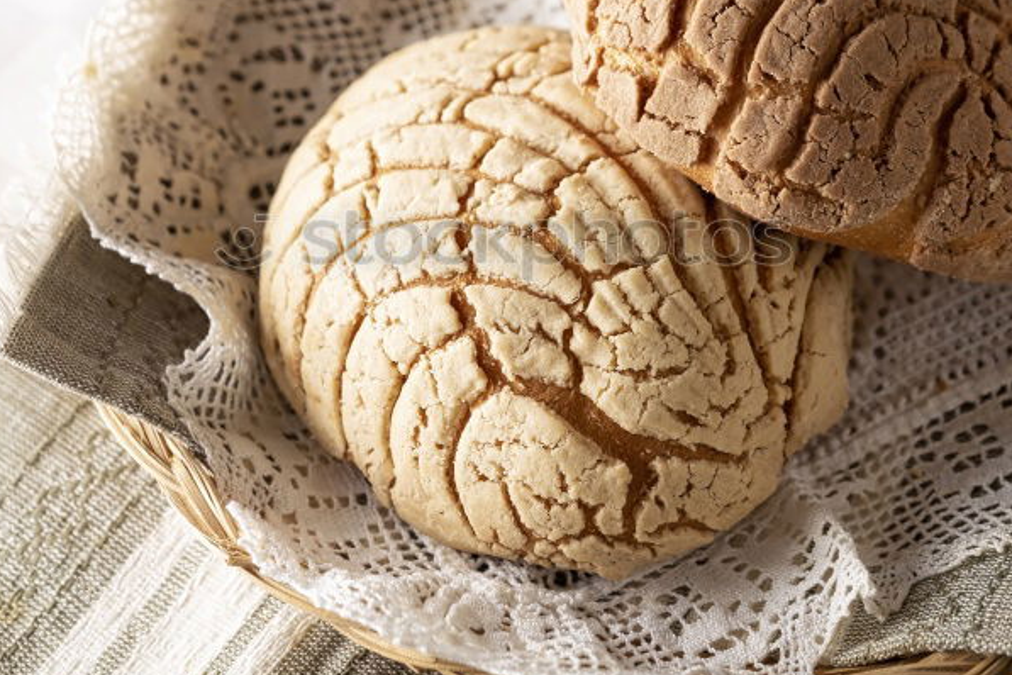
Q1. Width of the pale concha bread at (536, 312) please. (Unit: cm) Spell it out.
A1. twelve centimetres

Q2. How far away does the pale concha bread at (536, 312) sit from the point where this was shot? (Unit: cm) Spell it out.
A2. forty centimetres

